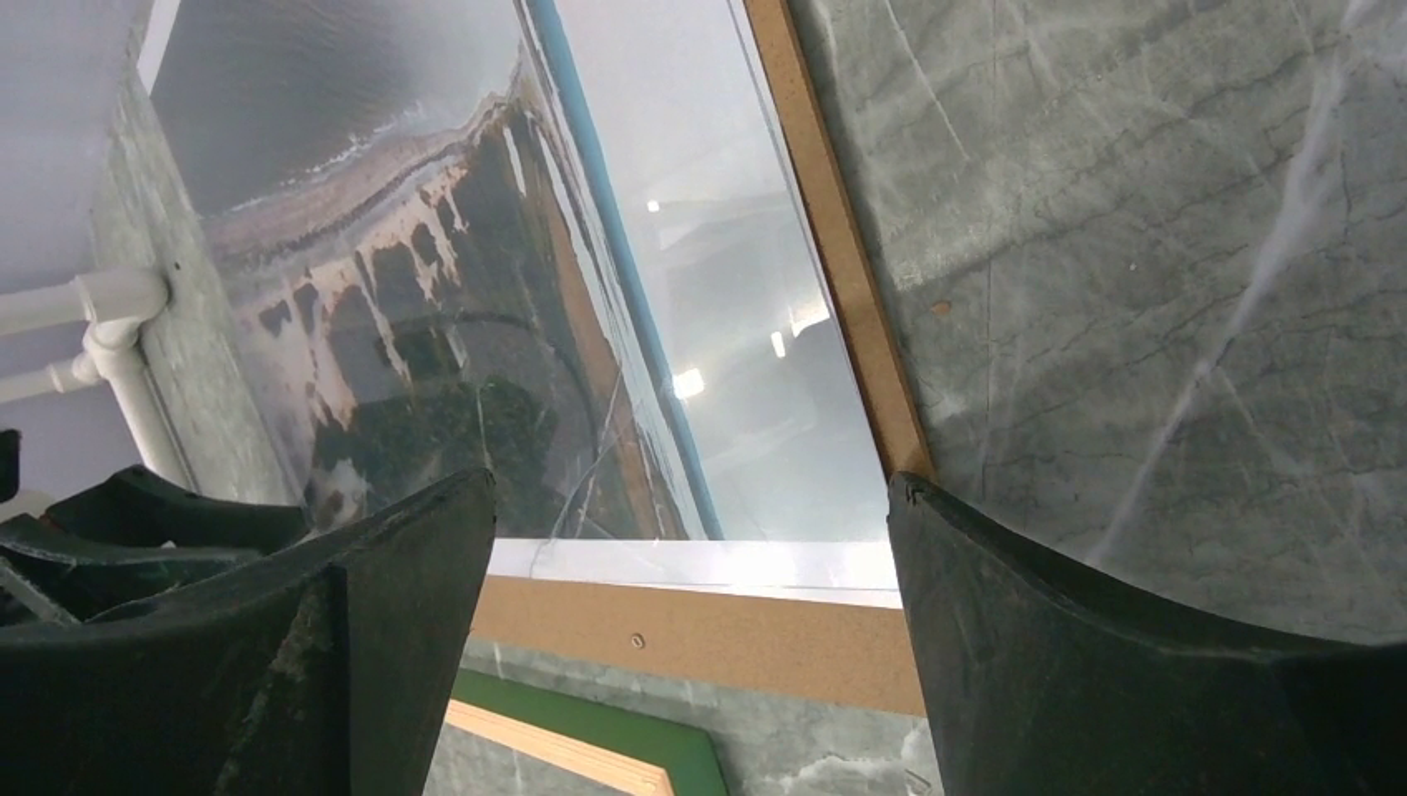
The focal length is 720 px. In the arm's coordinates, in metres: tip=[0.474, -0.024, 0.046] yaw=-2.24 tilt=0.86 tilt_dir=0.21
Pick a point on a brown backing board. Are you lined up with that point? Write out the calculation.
Brown backing board: pixel (813, 650)
Where the gripper would land if lowered straight down: (781, 438)
Offset right in the image ~ 0.011 m
Offset up in the image ~ -0.058 m
Image right, in the arm's axes = (cos(yaw), sin(yaw)) = (cos(-2.24), sin(-2.24)) = (-0.620, -0.784)
Image up, in the arm's axes = (-sin(yaw), cos(yaw)) = (0.784, -0.620)
Move = offset right * image right + offset up * image up = 0.011 * (-0.620, -0.784) + (-0.058) * (0.784, -0.620) = (-0.052, 0.027) m
New position = tip + move = (0.474, -0.024) + (-0.052, 0.027) = (0.422, 0.003) m
Length of the move = sqrt((-0.052)**2 + 0.027**2) = 0.059 m
Lined up (within 0.02 m)? 0.059 >= 0.02, so no
